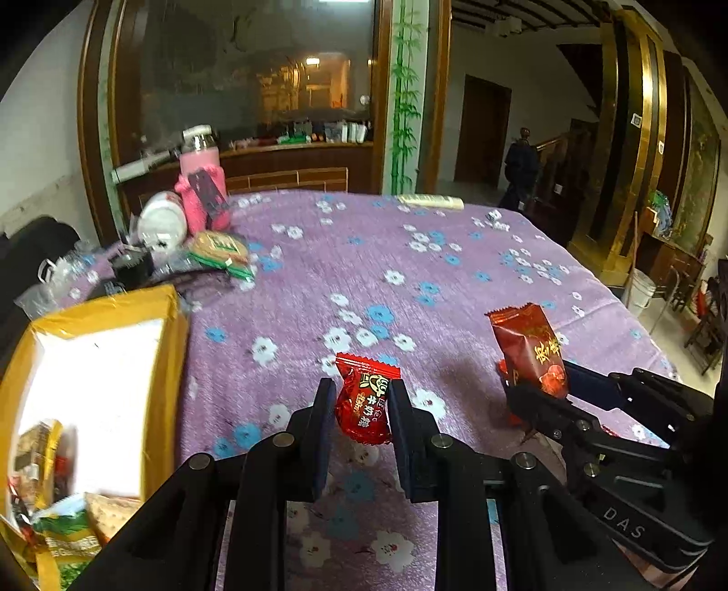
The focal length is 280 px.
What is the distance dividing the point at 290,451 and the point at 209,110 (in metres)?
1.46

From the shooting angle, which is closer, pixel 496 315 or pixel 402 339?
pixel 496 315

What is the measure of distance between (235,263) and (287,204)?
0.789 ft

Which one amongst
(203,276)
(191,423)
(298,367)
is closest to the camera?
(191,423)

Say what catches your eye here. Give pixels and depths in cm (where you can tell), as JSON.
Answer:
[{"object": "yellow box", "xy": [91, 364]}, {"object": "biscuit pack", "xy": [223, 250], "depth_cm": 30.4}, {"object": "small bright red candy packet", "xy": [364, 405], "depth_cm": 11.0}, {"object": "pale flat pack", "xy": [430, 201], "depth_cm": 53.6}, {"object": "pink-sleeved bottle", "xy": [200, 182], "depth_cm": 32.6}, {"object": "tipped white jar", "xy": [162, 223], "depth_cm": 32.7}]

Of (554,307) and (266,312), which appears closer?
(266,312)

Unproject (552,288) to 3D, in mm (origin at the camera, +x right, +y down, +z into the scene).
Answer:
(273, -35, 329)

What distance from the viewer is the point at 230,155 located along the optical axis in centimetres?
90.2

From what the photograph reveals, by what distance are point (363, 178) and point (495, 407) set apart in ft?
3.55

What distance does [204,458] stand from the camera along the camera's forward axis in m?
0.07

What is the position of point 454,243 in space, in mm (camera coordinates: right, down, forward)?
(147, -109, 408)

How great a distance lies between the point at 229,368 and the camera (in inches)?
7.98

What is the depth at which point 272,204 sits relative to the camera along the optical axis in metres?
0.49

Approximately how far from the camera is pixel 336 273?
0.32 m

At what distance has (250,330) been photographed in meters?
0.24

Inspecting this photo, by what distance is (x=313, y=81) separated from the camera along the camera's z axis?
901 millimetres

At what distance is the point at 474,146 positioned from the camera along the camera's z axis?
376.5 centimetres

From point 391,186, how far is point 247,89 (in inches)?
33.56
